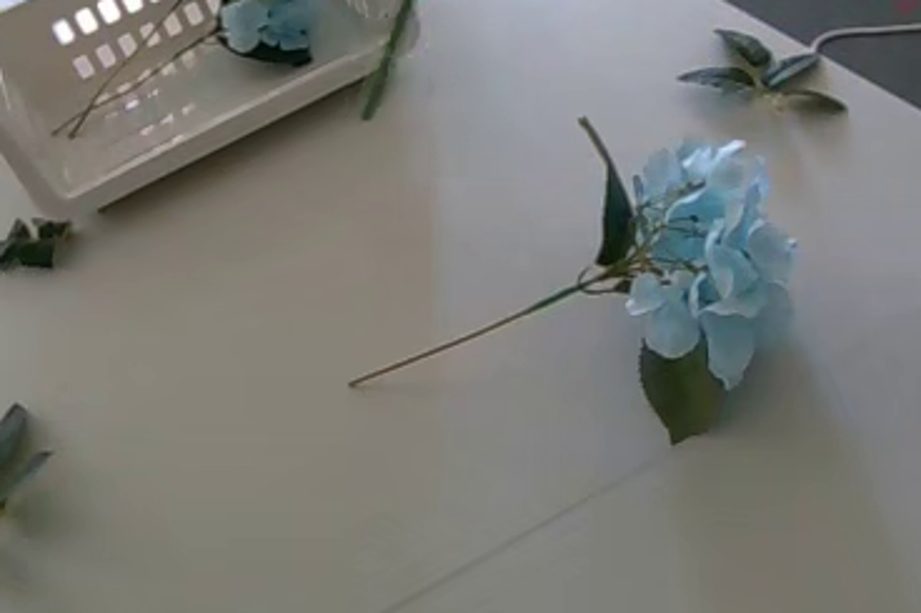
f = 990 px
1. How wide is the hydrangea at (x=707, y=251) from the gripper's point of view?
3.3 inches.
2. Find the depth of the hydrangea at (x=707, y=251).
20.7 inches.
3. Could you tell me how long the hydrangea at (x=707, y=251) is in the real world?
4.7 inches.
